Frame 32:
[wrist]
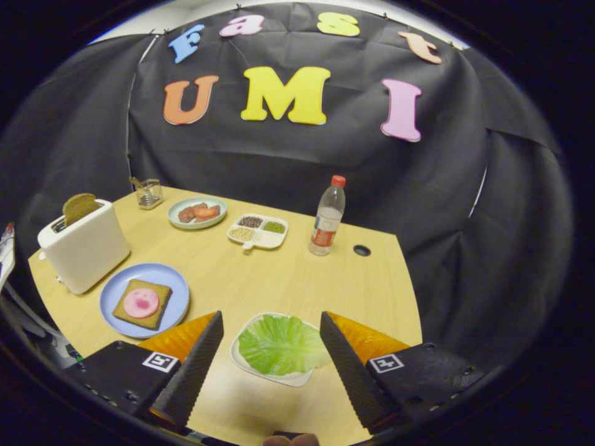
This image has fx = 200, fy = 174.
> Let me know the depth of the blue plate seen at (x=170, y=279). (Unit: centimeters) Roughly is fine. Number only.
34
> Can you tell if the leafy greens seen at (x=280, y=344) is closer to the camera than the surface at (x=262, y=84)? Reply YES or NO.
YES
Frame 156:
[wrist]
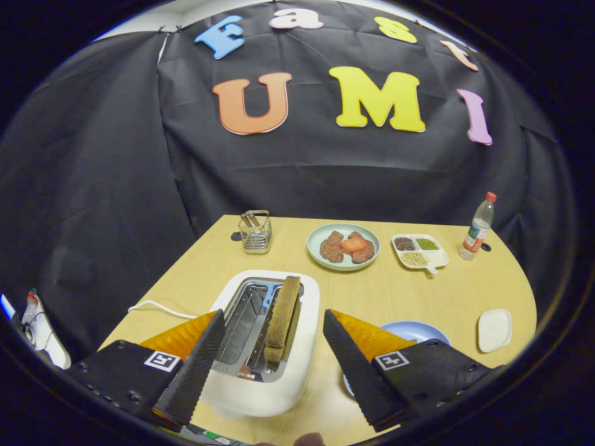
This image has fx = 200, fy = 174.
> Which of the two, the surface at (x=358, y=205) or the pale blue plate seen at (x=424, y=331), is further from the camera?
surface at (x=358, y=205)
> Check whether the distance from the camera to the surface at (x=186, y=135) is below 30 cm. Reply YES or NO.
NO
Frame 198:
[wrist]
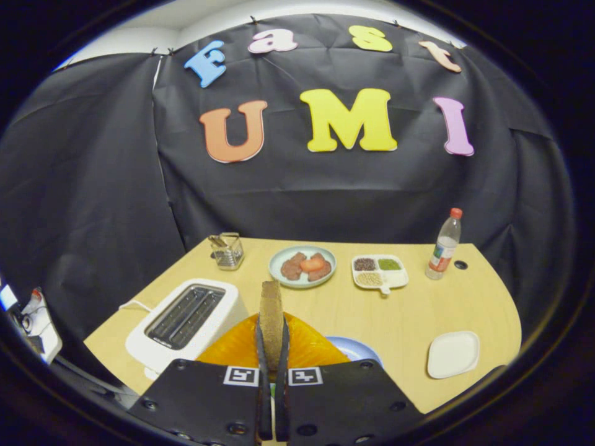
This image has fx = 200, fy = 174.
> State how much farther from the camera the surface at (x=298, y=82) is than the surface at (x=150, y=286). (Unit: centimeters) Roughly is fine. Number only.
10
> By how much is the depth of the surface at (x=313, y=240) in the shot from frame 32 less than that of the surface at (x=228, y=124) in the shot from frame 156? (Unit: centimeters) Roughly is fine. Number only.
15
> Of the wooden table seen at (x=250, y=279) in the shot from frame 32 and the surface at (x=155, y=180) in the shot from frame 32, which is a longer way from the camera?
surface at (x=155, y=180) in the shot from frame 32
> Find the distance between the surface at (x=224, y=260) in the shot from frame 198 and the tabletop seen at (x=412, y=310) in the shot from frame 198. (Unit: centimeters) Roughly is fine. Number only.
56
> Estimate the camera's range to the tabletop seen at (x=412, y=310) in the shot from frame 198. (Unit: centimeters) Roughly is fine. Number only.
37
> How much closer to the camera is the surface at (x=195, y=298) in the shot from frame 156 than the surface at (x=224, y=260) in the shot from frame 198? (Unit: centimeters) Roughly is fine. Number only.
20
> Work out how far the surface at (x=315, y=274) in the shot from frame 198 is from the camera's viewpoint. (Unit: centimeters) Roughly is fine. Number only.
53
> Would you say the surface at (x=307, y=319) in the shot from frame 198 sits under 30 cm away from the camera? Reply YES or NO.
NO
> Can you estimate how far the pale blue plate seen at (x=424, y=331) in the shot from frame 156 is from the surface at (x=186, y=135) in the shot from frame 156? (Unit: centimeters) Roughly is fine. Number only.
103
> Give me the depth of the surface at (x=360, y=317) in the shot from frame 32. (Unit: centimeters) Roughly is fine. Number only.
33
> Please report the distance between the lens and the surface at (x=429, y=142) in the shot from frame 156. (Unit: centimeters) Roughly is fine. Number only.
57
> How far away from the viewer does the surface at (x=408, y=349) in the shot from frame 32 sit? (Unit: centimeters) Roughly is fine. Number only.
7
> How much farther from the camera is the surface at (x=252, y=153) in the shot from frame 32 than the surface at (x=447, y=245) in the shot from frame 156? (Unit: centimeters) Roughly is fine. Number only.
26
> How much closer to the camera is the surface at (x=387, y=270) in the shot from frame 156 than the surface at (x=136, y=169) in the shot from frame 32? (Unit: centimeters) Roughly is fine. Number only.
38
